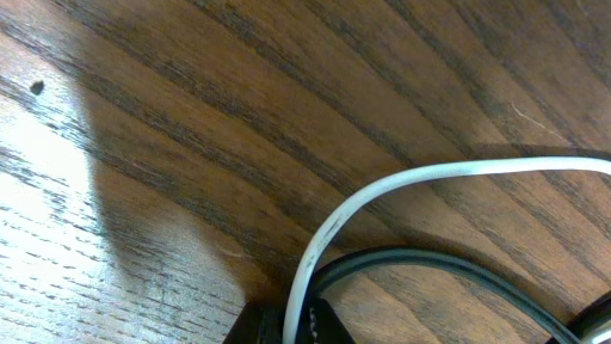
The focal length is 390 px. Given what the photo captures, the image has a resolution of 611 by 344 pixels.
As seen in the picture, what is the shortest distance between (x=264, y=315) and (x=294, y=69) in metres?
0.056

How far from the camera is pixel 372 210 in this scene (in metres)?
0.089

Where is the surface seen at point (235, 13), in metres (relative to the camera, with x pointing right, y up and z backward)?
(-0.012, 0.027, -0.066)

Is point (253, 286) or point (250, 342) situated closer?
point (250, 342)

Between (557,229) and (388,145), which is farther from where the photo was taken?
(557,229)

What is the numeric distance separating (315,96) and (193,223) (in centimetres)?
3.6

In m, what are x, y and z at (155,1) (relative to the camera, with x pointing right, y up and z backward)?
(-0.024, 0.028, -0.062)

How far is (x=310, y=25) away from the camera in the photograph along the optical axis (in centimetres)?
6.9

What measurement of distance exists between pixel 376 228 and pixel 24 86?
2.97 inches

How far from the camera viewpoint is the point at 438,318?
11.0 centimetres

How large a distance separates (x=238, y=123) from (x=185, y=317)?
50 mm

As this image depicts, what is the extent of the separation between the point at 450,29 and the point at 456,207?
0.134 feet

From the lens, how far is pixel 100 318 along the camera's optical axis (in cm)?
8.5

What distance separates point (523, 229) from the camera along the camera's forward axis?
0.336 feet

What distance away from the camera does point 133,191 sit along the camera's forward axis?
7.4 centimetres

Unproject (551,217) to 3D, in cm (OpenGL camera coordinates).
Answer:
(6.3, -1.2, -10.3)

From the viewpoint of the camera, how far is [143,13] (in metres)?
0.062

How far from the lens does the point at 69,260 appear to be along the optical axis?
0.254 feet

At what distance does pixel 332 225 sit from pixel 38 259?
0.205ft

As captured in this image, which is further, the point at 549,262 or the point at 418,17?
the point at 549,262

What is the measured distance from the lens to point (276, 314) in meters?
0.094
